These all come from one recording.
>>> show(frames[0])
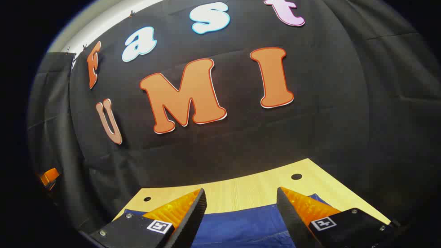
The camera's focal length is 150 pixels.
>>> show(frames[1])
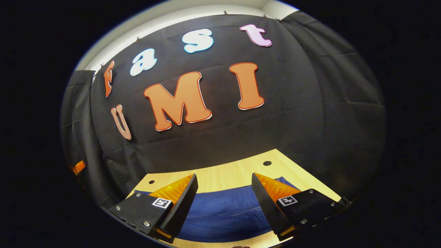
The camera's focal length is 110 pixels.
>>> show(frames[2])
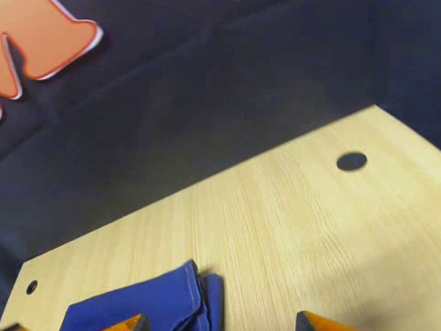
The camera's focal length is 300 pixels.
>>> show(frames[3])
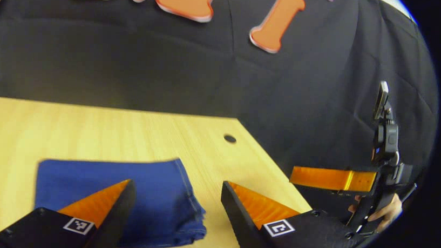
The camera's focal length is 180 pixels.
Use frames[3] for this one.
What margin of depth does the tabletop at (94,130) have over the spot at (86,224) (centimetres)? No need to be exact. Roughly 32 centimetres.
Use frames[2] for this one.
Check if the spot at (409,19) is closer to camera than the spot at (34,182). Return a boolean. true
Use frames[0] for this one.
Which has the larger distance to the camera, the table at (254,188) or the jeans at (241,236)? The table is the more distant one.
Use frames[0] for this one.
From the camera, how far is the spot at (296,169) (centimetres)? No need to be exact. 63 centimetres.
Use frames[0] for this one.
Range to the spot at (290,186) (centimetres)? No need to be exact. The depth is 52 centimetres.
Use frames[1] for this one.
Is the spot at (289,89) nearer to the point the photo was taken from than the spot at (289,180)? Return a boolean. false
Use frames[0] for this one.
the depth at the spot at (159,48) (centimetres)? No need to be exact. Depth: 63 centimetres.
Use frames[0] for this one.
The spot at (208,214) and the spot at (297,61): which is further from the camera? That's the spot at (297,61).
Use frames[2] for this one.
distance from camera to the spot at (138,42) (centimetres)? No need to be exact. It's 42 centimetres away.
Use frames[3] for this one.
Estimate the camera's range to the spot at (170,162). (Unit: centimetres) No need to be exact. The camera is 42 centimetres from the spot at (170,162).
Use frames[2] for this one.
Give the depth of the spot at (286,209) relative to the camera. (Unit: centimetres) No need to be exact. Close to 46 centimetres.
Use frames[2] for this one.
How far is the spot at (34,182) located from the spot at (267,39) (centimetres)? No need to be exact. It's about 59 centimetres.
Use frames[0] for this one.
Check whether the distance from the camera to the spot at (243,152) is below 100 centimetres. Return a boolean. true
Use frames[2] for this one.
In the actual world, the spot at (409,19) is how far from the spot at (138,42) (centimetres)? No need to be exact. About 51 centimetres, straight-line.
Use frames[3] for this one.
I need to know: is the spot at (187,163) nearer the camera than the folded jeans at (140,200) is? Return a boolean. false
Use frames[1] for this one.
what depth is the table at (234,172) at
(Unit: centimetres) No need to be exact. It's roughly 61 centimetres from the lens.
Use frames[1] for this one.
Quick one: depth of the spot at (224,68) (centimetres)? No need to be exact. Roughly 58 centimetres from the viewpoint.
